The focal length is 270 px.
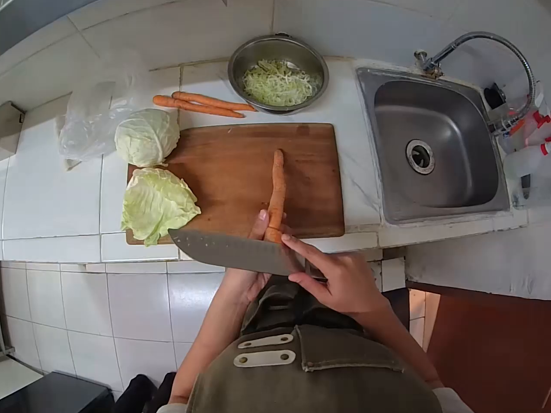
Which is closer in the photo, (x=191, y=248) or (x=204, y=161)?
(x=191, y=248)

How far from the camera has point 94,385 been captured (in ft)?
3.701

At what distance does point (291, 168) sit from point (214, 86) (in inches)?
10.16

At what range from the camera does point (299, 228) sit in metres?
0.471

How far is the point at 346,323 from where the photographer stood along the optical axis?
424mm

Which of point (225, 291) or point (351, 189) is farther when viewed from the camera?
point (351, 189)

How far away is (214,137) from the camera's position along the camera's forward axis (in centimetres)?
48.5

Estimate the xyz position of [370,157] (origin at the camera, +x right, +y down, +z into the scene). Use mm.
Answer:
(202, -104, 531)

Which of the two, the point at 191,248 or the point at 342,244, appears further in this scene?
the point at 342,244

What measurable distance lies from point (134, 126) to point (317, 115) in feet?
1.189

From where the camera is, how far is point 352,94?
1.828ft

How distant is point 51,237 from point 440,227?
92.0 cm

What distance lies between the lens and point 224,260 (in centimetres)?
29.9

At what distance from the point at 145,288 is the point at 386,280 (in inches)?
54.39

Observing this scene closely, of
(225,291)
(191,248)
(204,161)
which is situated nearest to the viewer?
(191,248)

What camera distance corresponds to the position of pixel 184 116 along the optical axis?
51.3 centimetres

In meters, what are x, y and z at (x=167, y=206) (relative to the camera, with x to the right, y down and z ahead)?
(-0.197, -0.001, 0.457)

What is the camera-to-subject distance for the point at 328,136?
50.5cm

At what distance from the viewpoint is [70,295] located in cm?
122.8

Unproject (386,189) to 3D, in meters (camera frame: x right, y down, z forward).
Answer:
(0.232, -0.038, 0.516)

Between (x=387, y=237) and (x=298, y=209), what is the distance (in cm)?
20.2

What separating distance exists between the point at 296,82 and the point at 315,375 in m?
0.515

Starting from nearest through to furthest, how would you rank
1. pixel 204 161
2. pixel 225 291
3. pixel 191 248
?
pixel 191 248, pixel 225 291, pixel 204 161
